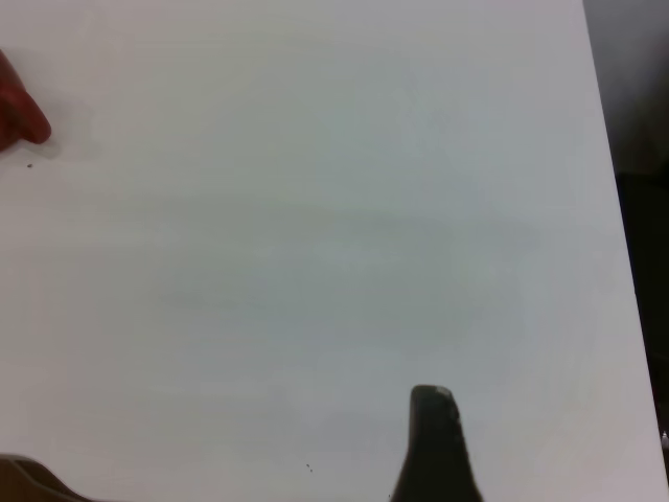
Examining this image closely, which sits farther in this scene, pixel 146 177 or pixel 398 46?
pixel 398 46

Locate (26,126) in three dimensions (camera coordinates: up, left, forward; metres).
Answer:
(0.109, 0.253, 0.538)

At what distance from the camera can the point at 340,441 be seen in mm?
454

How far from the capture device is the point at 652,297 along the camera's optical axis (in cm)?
94.2

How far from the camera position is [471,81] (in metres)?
0.618

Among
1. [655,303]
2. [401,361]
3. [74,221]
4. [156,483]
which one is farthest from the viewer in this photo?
[655,303]

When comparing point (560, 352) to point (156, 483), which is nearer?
point (156, 483)

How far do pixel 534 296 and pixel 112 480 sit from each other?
1.125 feet

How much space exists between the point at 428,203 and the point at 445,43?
0.632 feet

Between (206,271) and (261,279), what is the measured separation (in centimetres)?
4.6

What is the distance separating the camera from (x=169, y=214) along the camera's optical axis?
53.9 centimetres

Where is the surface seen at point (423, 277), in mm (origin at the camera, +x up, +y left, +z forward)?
(-17, -77, 517)

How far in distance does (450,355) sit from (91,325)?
0.275 meters

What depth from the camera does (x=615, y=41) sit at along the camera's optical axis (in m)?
0.986

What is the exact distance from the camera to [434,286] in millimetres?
513

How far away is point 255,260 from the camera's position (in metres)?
0.521

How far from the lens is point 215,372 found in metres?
0.476

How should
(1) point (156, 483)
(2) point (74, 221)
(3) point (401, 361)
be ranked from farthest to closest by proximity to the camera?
(2) point (74, 221) → (3) point (401, 361) → (1) point (156, 483)

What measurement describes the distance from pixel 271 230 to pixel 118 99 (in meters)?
0.203

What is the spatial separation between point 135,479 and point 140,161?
0.885 feet

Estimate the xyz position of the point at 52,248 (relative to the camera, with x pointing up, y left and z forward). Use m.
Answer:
(0.007, 0.225, 0.522)

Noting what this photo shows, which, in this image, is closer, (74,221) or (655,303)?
(74,221)

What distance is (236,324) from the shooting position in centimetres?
49.4
